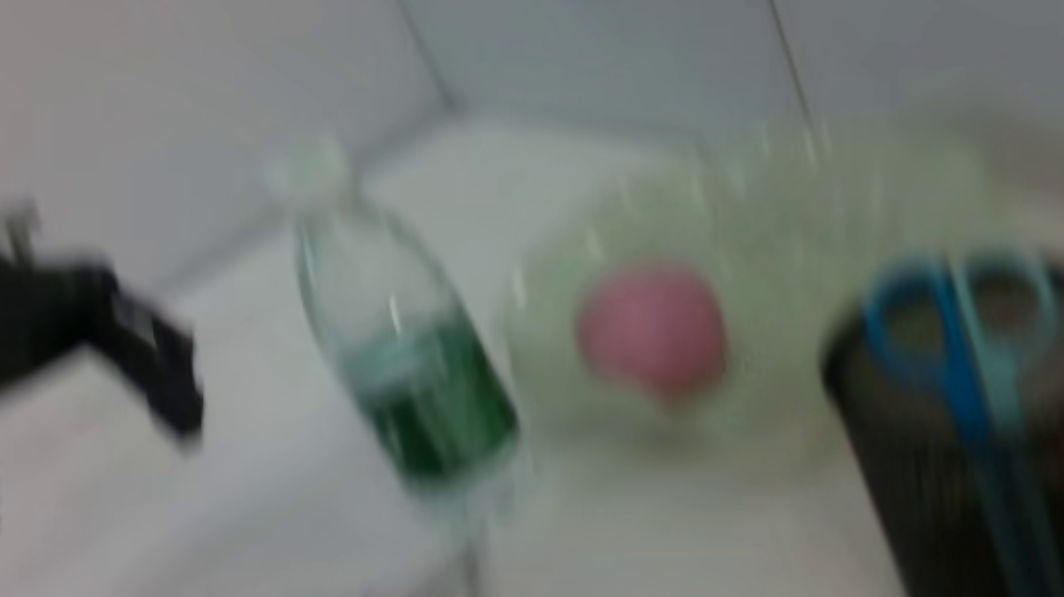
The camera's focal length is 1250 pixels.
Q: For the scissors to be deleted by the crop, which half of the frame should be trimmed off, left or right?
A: Right.
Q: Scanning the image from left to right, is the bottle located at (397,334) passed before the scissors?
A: Yes.
